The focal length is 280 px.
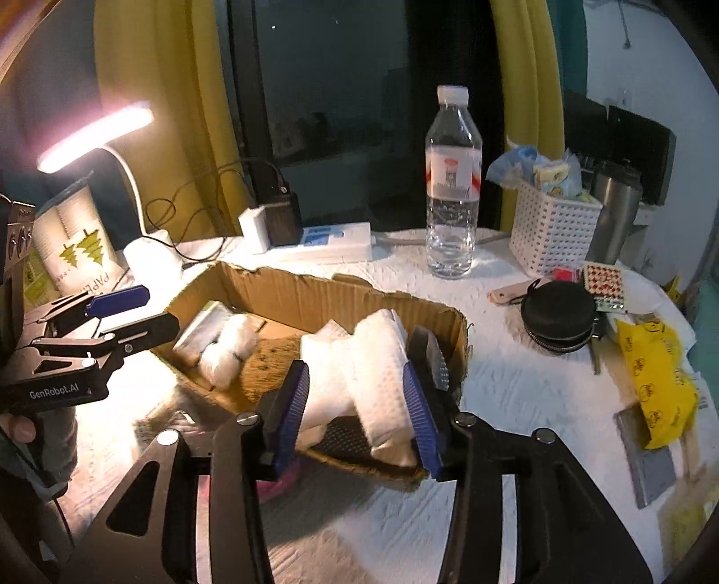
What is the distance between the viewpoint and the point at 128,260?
34.6cm

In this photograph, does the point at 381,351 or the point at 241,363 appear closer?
the point at 381,351

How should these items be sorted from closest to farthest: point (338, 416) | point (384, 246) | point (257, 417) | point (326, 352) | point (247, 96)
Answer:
1. point (257, 417)
2. point (338, 416)
3. point (326, 352)
4. point (384, 246)
5. point (247, 96)

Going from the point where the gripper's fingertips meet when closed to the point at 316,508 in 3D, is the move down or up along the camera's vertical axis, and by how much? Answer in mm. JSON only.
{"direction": "down", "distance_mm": 113}

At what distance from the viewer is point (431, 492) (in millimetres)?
151

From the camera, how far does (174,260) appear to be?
1.288 feet

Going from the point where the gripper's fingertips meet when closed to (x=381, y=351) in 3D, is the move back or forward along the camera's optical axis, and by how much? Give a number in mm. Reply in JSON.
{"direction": "forward", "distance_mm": 37}

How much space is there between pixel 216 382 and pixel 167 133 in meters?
0.51

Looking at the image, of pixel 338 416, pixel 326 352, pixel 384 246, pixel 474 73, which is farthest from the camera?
pixel 474 73

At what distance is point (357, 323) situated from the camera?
242 mm

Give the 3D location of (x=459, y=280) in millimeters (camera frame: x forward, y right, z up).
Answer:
(327, 129, 16)

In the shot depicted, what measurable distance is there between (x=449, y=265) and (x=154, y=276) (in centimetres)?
44.2

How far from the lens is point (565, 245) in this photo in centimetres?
27.6

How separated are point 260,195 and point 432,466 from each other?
2.614 ft

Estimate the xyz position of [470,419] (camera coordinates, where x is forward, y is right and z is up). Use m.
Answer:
(0.076, 0.036, -0.040)

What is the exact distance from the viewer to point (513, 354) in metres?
0.23

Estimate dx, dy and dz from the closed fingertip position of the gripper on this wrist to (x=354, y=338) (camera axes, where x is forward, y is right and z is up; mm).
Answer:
(69, -2, 4)

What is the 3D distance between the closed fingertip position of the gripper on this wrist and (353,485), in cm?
10.4

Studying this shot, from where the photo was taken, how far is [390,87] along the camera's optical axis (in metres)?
0.66

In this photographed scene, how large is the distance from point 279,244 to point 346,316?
188 mm

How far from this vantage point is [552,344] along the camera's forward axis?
0.21 metres

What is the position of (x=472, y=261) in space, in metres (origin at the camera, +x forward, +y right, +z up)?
(0.357, 0.162, 0.045)

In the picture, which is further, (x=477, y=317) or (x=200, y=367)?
(x=477, y=317)

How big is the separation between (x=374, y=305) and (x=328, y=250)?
6.68 inches

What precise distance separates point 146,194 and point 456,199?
588 mm

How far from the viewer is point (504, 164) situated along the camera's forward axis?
1.097 feet

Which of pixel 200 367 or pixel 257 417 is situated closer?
pixel 257 417
